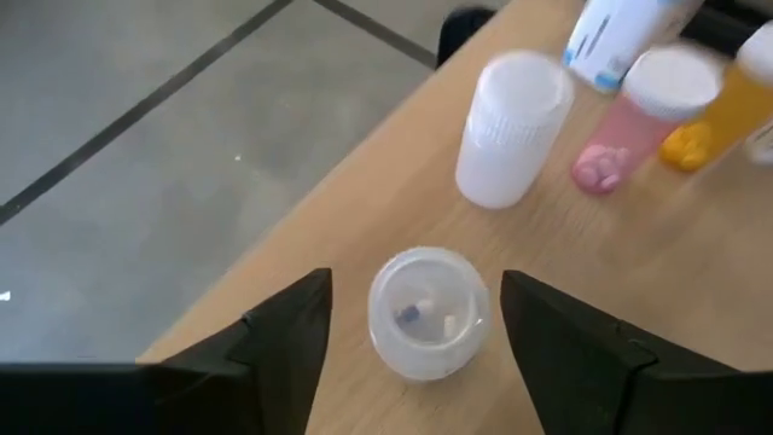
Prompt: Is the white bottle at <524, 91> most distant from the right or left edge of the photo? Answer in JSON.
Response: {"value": "left"}

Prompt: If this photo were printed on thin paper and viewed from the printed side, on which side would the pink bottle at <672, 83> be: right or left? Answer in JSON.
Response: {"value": "right"}

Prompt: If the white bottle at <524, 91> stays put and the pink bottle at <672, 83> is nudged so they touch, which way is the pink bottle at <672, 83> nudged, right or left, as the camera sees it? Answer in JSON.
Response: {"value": "left"}

